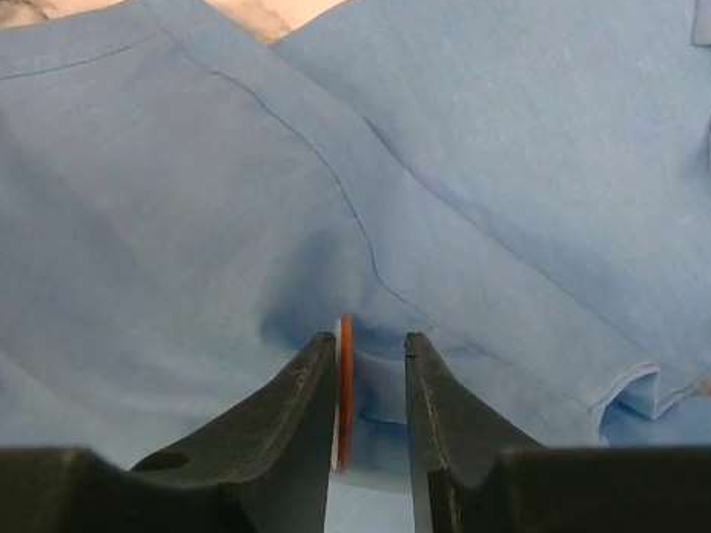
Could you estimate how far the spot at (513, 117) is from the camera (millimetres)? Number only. 205
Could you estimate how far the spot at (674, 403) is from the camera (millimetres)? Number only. 189
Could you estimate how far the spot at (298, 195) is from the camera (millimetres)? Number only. 189
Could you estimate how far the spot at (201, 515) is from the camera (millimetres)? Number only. 50
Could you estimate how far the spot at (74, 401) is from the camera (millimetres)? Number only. 199
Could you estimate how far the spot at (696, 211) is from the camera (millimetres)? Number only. 197
